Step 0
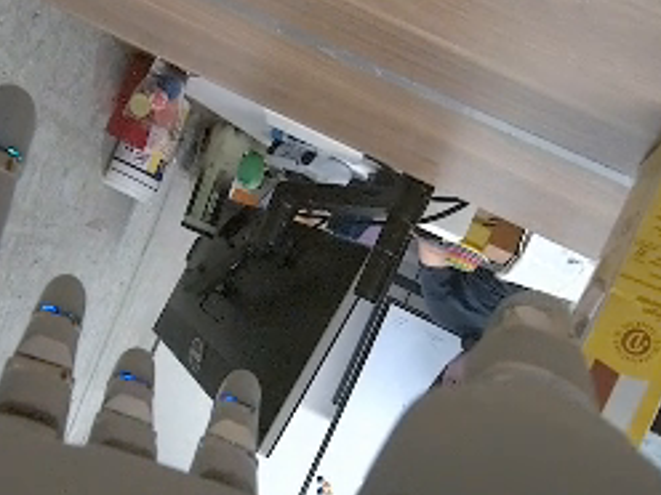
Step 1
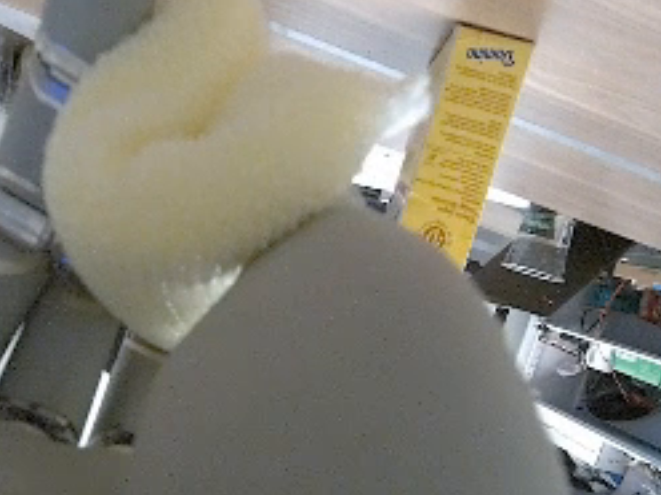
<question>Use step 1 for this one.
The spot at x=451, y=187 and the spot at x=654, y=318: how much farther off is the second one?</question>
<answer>Something like 2.1 meters.</answer>
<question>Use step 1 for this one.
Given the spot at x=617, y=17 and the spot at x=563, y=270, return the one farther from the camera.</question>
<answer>The spot at x=563, y=270, it's more distant.</answer>
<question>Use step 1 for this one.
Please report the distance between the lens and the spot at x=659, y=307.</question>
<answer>Depth: 2.5 meters.</answer>
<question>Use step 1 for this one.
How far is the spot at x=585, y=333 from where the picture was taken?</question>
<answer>Maybe 2.6 meters.</answer>
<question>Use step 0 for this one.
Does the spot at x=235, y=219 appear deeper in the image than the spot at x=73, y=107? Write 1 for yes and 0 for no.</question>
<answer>1</answer>
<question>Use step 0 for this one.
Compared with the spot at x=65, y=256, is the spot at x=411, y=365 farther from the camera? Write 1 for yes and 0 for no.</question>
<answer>1</answer>
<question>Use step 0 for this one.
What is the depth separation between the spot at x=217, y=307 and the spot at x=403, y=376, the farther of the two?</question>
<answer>It's 1.0 meters farther away.</answer>
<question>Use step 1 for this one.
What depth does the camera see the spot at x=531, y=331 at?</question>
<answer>2.7 meters or so.</answer>
